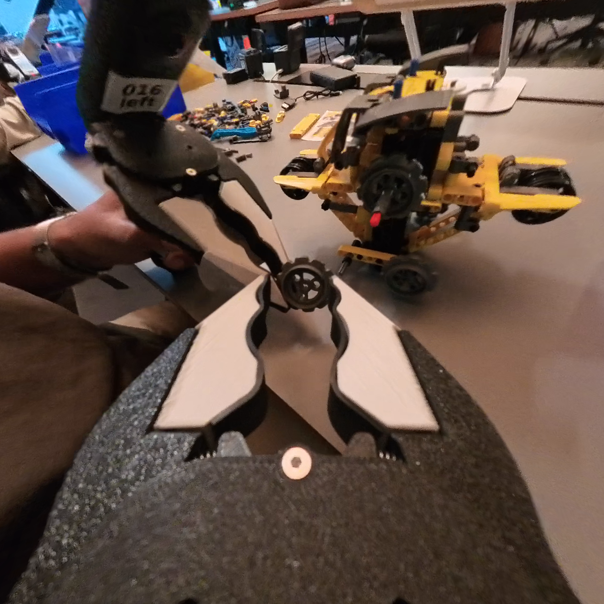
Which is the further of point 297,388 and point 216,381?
point 297,388

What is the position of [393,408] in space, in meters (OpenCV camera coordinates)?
(0.024, 0.028, 0.067)

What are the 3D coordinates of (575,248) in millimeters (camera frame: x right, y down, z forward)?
(231, -45, 214)

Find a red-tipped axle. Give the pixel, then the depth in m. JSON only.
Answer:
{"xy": [376, 217], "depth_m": 0.135}

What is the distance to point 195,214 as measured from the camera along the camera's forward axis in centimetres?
16.3

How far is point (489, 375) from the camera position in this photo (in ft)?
0.530

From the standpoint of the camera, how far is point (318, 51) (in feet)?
11.176

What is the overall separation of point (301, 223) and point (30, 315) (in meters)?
0.249

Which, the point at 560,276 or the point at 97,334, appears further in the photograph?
the point at 97,334

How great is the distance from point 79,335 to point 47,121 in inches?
20.72

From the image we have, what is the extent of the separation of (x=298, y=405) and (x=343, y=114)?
0.592ft

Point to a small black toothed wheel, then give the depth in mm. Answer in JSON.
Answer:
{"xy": [305, 286], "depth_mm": 169}

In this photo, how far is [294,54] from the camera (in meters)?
0.699

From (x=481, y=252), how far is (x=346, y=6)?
6.669 ft

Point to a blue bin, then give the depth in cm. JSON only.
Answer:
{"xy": [49, 104], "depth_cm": 45.9}

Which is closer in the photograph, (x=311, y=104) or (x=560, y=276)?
(x=560, y=276)

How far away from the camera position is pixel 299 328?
20.3cm

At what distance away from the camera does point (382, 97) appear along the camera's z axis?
150 millimetres

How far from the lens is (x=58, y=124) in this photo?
1.584 ft

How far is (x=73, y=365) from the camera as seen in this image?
19.4 centimetres
